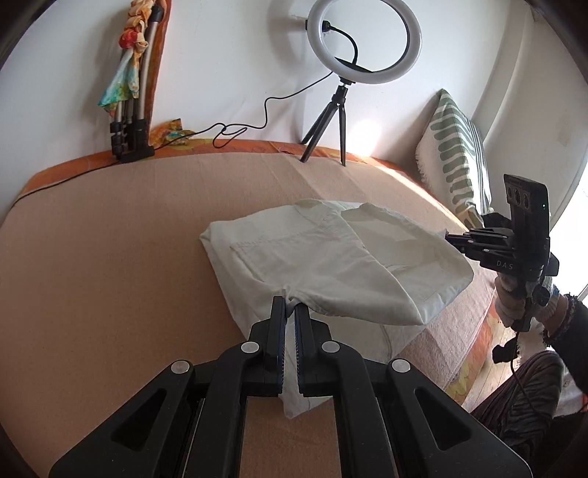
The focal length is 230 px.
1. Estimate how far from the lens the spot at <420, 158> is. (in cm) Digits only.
74
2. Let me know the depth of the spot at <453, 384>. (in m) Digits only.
0.18
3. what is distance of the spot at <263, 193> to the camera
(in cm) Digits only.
34
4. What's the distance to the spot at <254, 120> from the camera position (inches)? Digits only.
18
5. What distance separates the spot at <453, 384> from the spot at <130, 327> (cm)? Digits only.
35
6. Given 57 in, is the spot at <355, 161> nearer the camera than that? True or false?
true
